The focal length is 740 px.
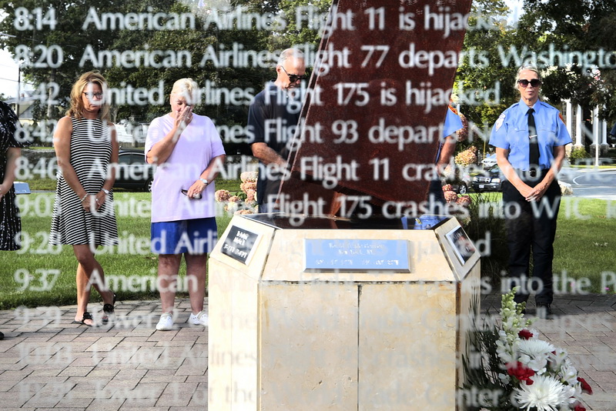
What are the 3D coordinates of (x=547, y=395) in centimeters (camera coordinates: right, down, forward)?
(94, 74, 290)

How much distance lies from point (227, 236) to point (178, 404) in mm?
1316

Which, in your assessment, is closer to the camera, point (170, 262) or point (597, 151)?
point (170, 262)

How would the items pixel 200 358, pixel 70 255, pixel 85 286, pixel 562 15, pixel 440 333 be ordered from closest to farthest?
1. pixel 440 333
2. pixel 200 358
3. pixel 85 286
4. pixel 562 15
5. pixel 70 255

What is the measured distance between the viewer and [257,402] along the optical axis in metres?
2.76

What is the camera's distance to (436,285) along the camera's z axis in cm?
270

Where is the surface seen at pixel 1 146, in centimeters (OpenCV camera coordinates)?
(-231, -45, 561)

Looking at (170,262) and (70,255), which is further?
(70,255)

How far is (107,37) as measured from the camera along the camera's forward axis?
20.3 ft

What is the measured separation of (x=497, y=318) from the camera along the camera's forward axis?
5840 millimetres

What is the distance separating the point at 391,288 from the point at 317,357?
37 cm

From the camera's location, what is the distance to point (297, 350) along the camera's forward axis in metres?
2.71

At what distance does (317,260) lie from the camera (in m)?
2.74

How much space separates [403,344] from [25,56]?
171 inches

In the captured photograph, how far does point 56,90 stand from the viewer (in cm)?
601

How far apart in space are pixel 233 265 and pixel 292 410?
0.62 meters

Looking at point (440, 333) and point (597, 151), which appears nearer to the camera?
point (440, 333)

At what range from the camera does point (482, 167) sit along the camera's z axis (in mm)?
7867

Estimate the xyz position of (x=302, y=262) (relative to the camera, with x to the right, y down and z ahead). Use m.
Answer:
(-0.02, 0.21, 2.76)

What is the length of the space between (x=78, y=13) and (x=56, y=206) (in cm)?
162

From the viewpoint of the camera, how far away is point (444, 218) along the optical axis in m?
3.35

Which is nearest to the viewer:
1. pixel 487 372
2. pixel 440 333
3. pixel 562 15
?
pixel 440 333

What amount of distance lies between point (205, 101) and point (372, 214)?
3.09 meters
